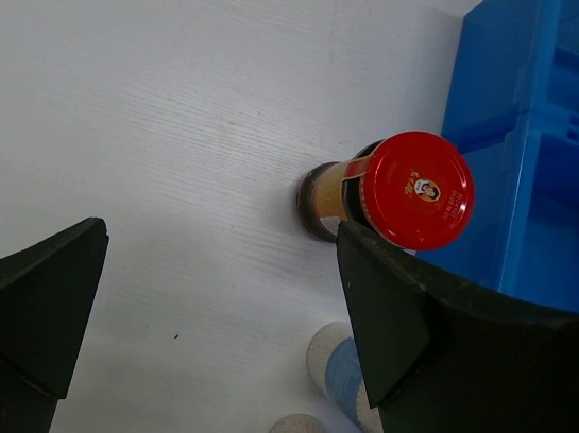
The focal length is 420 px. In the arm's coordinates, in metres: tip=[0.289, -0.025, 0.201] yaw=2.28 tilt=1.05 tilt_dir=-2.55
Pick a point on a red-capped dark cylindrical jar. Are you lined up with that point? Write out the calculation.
Red-capped dark cylindrical jar: at (406, 188)
Where the gripper would land if it went straight down: (182, 239)
Gap right in the picture ≈ 0.109 m
Gap up in the picture ≈ 0.025 m
Picture right, in the arm's axes = (cos(yaw), sin(yaw)) = (cos(2.28), sin(2.28)) = (-0.651, 0.759)
Picture up, in the arm's axes = (-sin(yaw), cos(yaw)) = (-0.759, -0.651)
Move = gap right × picture right + gap up × picture up = 0.109 × (-0.651, 0.759) + 0.025 × (-0.759, -0.651) = (-0.090, 0.066) m
New position = tip + move = (0.289, -0.025) + (-0.090, 0.066) = (0.199, 0.041) m
Distance to move = √((-0.090)² + 0.066²) = 0.112 m
Lined up (within 0.02 m)? 0.112 ≥ 0.02, so no
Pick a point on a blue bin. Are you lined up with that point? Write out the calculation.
Blue bin: at (520, 53)
Where the gripper would land if it went straight down: (182, 239)
Gap right in the picture ≈ 0.232 m
Gap up in the picture ≈ 0.133 m
Picture right, in the arm's axes = (cos(yaw), sin(yaw)) = (cos(2.28), sin(2.28)) = (-0.651, 0.759)
Picture up, in the arm's axes = (-sin(yaw), cos(yaw)) = (-0.759, -0.651)
Move = gap right × picture right + gap up × picture up = 0.232 × (-0.651, 0.759) + 0.133 × (-0.759, -0.651) = (-0.252, 0.090) m
New position = tip + move = (0.289, -0.025) + (-0.252, 0.090) = (0.037, 0.065) m
Distance to move = √((-0.252)² + 0.090²) = 0.268 m
Lined up (within 0.02 m)? 0.268 ≥ 0.02, so no
